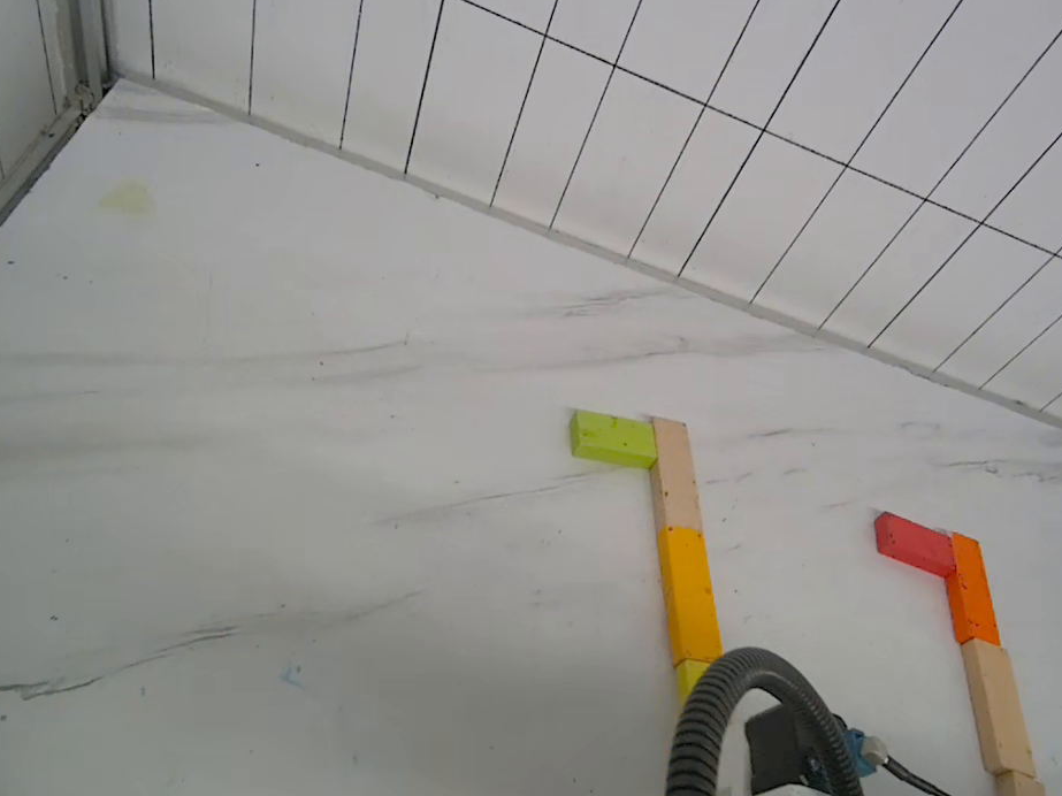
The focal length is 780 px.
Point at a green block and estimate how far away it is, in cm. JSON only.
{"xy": [608, 438], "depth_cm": 54.2}
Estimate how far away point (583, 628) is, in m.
0.474
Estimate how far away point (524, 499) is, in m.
0.508
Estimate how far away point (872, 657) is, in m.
0.539
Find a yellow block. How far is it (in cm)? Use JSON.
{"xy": [692, 615], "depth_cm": 48.7}
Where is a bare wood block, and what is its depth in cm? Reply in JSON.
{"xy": [1007, 749], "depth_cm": 51.8}
